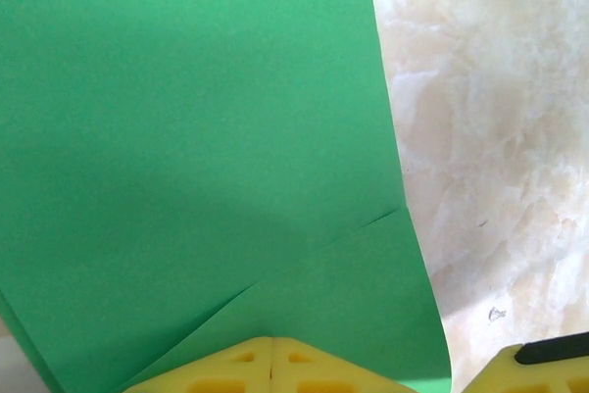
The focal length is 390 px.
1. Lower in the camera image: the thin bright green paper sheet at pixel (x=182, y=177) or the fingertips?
the fingertips
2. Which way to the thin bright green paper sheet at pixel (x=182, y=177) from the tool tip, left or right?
left
